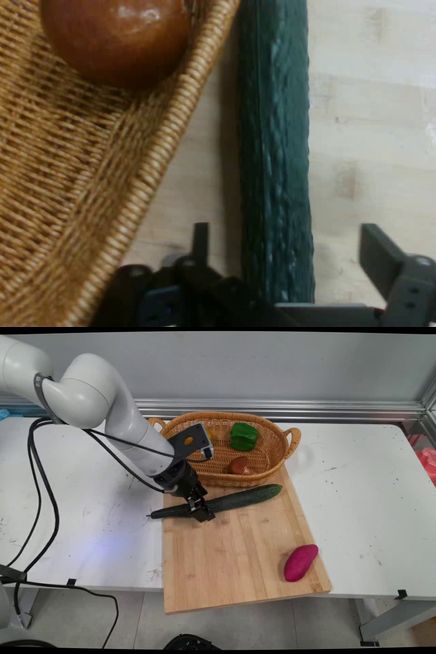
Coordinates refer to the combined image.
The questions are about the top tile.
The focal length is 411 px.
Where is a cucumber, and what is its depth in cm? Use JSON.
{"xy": [276, 170], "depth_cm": 18.9}
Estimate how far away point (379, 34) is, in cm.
24.1
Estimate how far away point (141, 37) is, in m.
0.182
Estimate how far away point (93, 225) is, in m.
0.204
